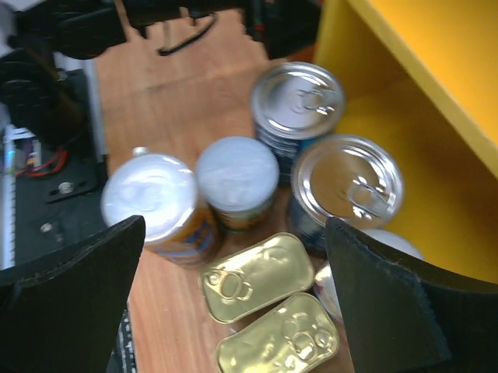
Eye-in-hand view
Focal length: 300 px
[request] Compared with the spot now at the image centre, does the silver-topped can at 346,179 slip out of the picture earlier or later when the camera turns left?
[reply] Earlier
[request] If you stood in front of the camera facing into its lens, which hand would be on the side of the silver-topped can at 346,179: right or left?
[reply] Left
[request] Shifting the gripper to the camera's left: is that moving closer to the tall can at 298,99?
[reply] No
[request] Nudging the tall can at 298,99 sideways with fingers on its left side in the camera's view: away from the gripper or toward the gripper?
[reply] Away from the gripper
